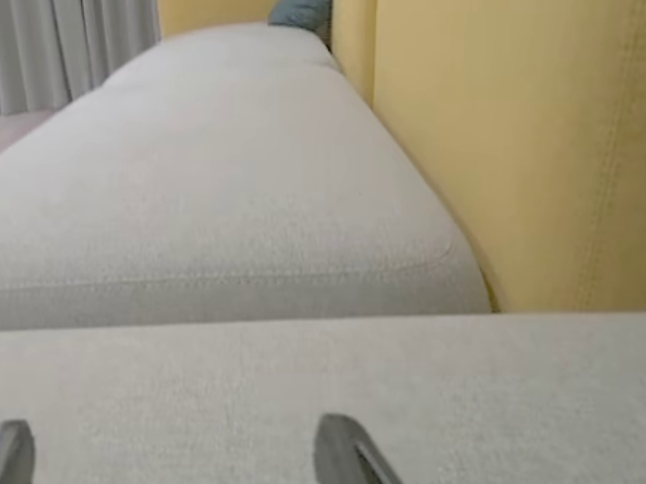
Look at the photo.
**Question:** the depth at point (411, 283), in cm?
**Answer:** Approximately 56.7 cm

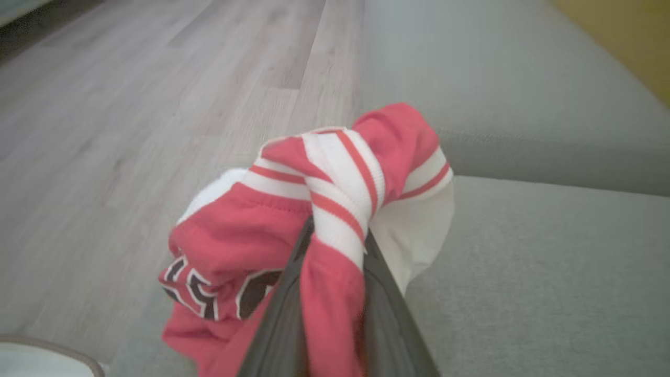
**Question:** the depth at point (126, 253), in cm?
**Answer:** Approximately 62.3 cm

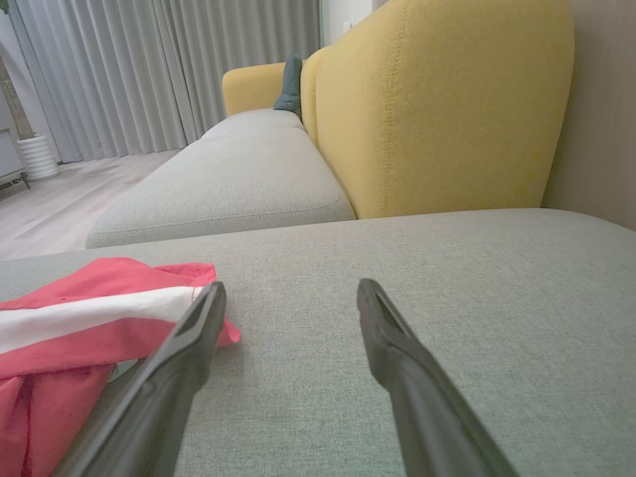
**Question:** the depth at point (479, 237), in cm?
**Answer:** Approximately 38.6 cm

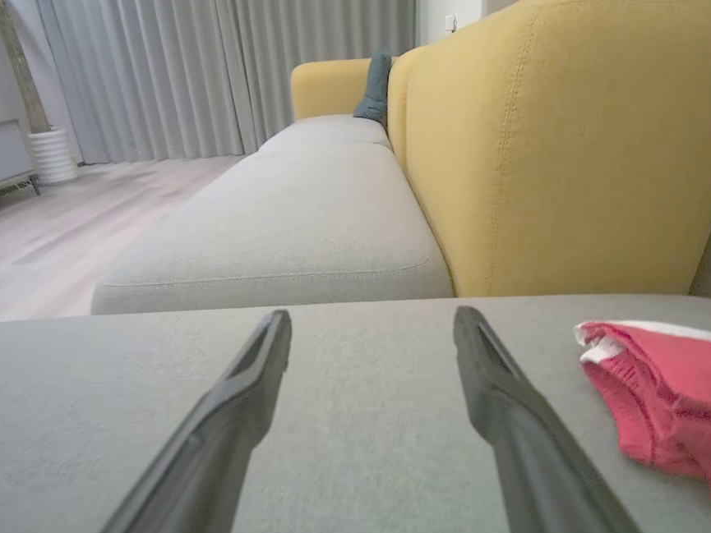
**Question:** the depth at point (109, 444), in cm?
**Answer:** Approximately 25.9 cm

